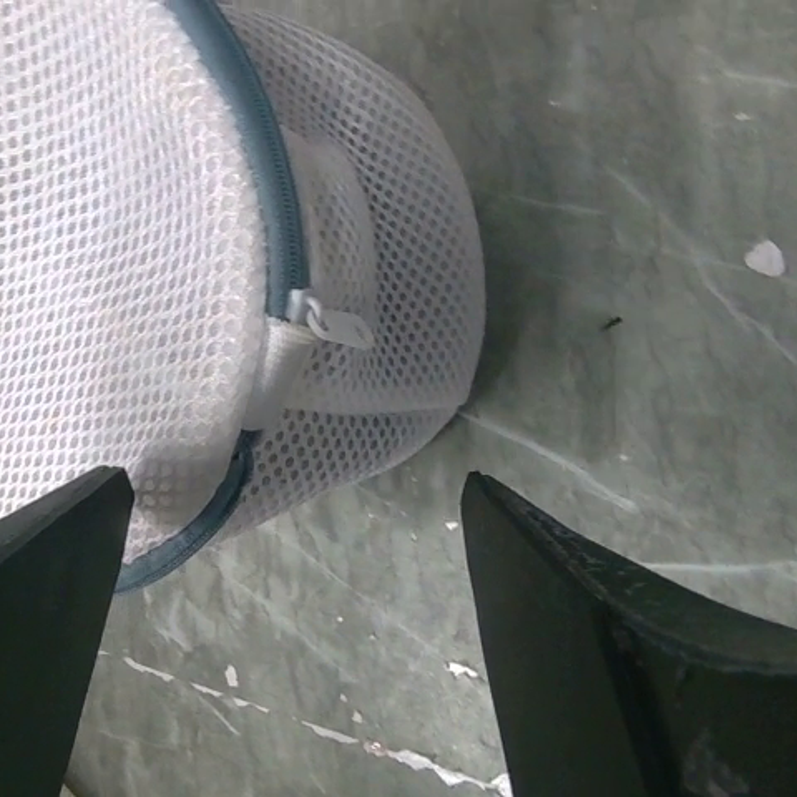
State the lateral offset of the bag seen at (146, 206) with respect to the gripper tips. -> 32mm to the left
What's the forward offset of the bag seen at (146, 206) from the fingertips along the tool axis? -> 48mm
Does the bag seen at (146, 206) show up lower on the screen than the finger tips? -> no
